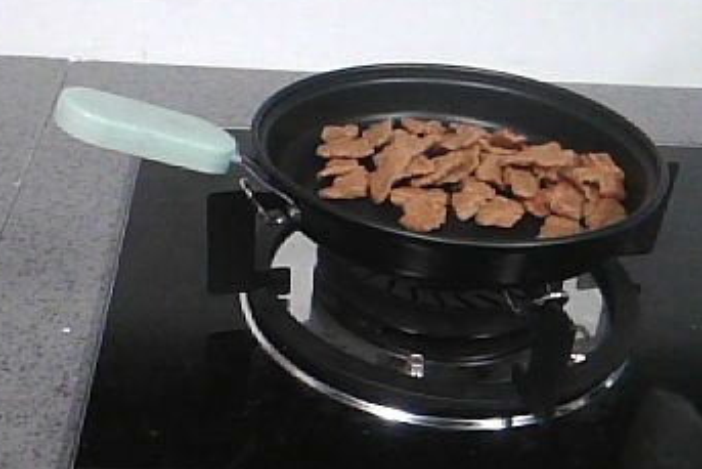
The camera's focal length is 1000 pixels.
- Mirror this picture across its vertical midline: is the frying pan at (x=467, y=252) now left or right of centre?
[1] right
[2] left
- [2] left
- To centre the frying pan at (x=467, y=252) in the photo, should the frying pan at (x=467, y=252) be slid left or right, as seen from the camera?
[1] left
[2] right
- [1] left
- If I add a logo on one half, which half makes it overlap the pale green handle, left or right?
[1] right
[2] left
- [2] left
